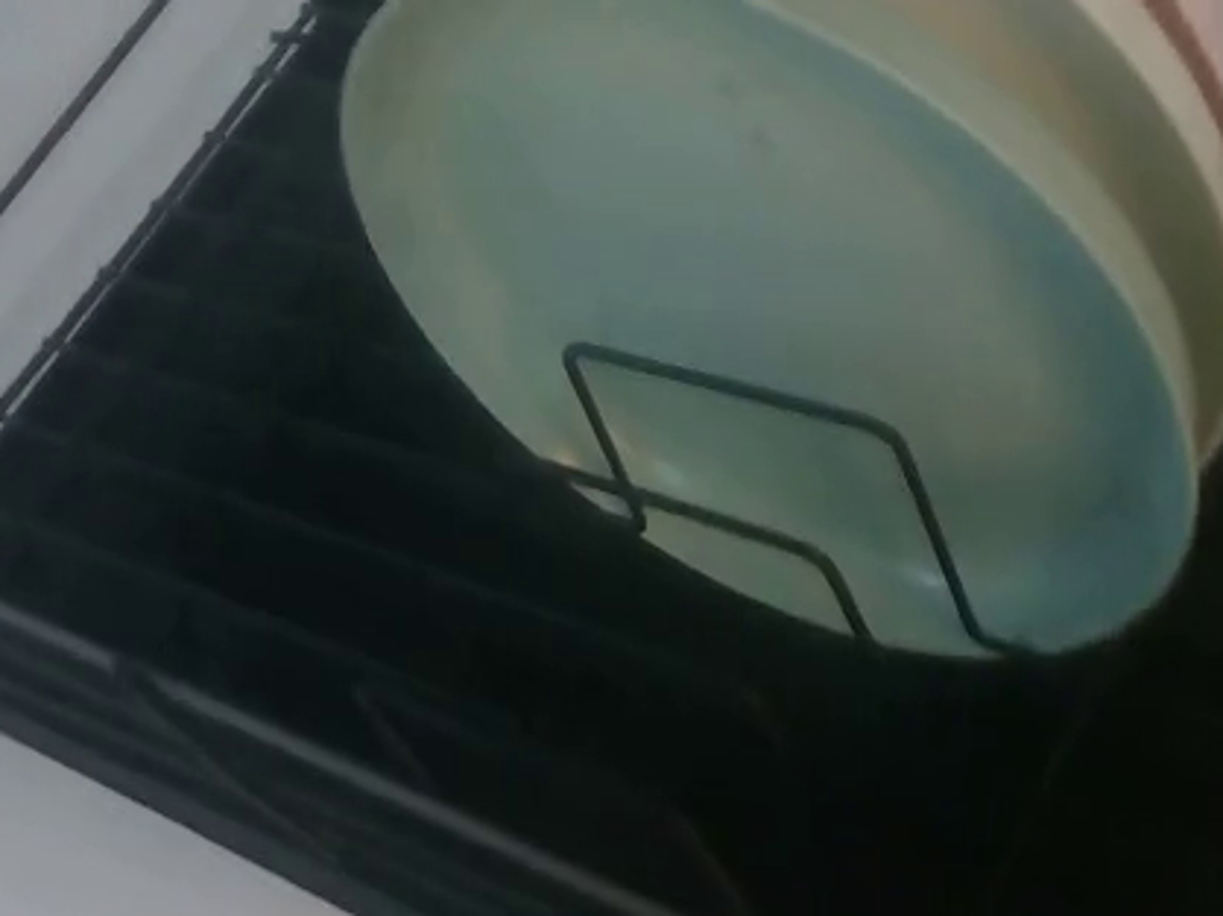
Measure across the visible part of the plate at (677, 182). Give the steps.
Actual size ≈ 18.6 cm
Edge pixels: (347, 140), (1195, 477)
Apparent size = √((1195 − 347)² + (477 − 140)²) = 913 px
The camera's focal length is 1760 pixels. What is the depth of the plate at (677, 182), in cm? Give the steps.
Depth = focal length × actual size / apparent size = 1760 × 18.6 / 913 = 35.9 cm
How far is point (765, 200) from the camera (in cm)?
33.5
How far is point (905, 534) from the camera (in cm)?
39.6
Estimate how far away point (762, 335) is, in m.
0.36
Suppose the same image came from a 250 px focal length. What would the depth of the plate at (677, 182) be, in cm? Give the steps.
Depth = focal length × actual size / apparent size = 250 × 18.6 / 913 = 5.1 cm
